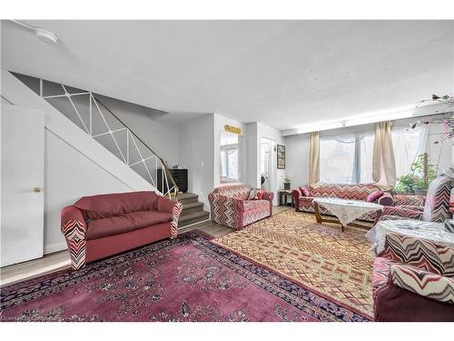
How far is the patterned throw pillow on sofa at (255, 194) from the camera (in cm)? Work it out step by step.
Edge pixels: (248, 193), (263, 193)
Actual size ≈ 36.6 cm
Apparent size = 263 − 248 = 15 px
Focal length ≈ 170 px
Distance = focal length × actual size ÷ apparent size = 170 × 36.6 ÷ 15 = 414.8 cm
